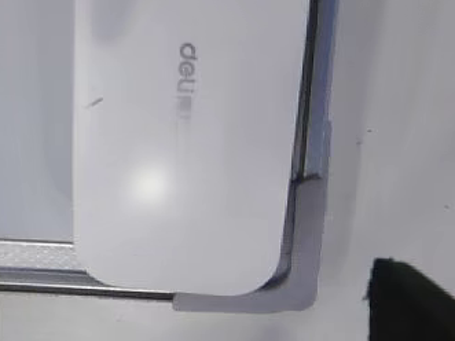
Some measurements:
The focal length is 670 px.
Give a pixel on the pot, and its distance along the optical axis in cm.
no pot in this image
